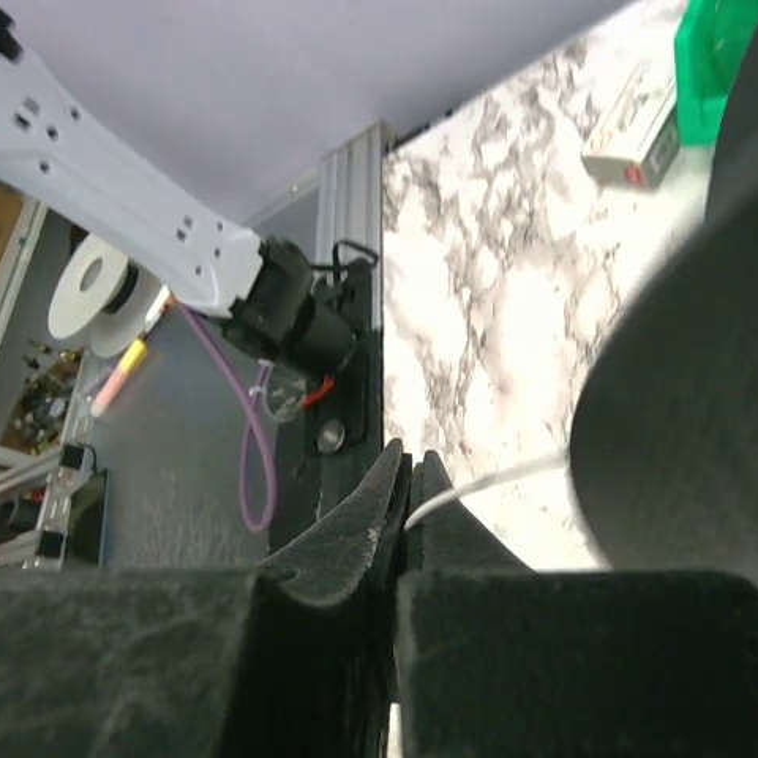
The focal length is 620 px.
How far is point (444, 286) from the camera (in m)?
0.54
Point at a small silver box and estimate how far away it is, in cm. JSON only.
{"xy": [632, 146], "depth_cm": 43.6}
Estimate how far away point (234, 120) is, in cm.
69.8
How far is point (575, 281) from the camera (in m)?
0.46
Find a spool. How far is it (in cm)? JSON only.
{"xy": [106, 296], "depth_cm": 83.0}
